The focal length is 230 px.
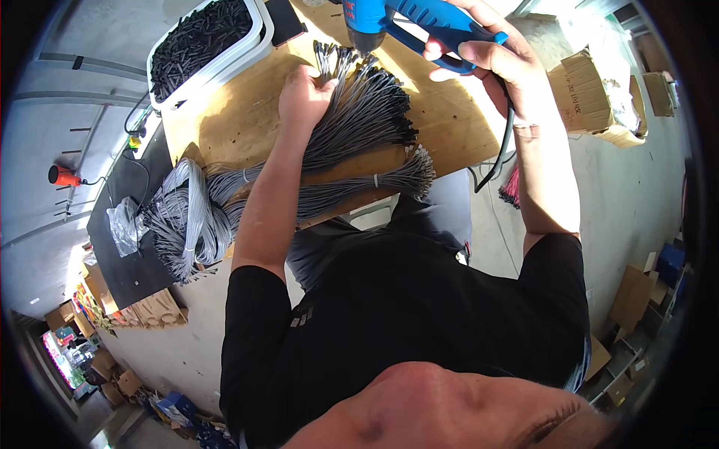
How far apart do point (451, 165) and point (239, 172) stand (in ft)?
1.446

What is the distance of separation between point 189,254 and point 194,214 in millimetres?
125

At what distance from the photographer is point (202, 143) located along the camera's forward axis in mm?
466

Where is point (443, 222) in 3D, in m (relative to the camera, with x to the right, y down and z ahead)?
(0.219, 0.025, 0.496)

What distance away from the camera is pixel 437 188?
49.8cm

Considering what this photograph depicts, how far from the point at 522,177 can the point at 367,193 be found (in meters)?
0.283

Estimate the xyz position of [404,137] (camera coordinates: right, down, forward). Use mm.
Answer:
(107, -140, 410)

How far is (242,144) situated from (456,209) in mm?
505

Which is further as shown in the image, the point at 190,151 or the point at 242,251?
the point at 190,151

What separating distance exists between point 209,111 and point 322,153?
31.4 cm

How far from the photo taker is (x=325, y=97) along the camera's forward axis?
35.1 cm

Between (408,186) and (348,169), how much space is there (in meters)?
0.122

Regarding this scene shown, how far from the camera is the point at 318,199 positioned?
44.6cm

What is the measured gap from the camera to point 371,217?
1.161 meters

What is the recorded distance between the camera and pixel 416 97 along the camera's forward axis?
397 millimetres

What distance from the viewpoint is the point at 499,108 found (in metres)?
0.195

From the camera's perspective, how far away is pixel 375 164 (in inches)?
17.44

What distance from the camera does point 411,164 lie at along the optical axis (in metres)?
0.407

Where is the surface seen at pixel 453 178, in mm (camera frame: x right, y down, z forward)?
(244, -75, 488)
